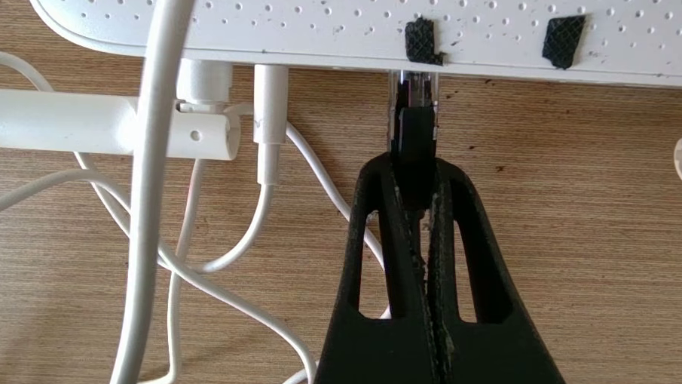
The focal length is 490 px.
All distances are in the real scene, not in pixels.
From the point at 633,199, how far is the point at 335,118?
95 mm

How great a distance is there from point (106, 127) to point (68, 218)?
5.1 cm

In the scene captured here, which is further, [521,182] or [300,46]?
[521,182]

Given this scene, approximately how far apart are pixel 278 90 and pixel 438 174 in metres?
0.043

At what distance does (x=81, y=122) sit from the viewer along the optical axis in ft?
0.406

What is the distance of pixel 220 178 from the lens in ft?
0.497

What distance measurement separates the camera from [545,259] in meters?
0.150

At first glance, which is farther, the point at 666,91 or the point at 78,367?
the point at 78,367

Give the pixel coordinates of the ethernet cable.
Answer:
(415, 134)

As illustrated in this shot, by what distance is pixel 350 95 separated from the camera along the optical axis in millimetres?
143

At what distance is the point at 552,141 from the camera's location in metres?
0.142

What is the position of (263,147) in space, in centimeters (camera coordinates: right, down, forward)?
(-1.9, -1.1, 12.2)

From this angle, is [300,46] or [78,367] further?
[78,367]

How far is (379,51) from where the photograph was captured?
0.105 meters

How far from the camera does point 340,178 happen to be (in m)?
0.148

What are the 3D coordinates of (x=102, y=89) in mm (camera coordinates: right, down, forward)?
(-71, -31, 150)

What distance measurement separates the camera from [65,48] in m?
0.148

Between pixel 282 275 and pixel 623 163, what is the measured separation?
0.111 metres
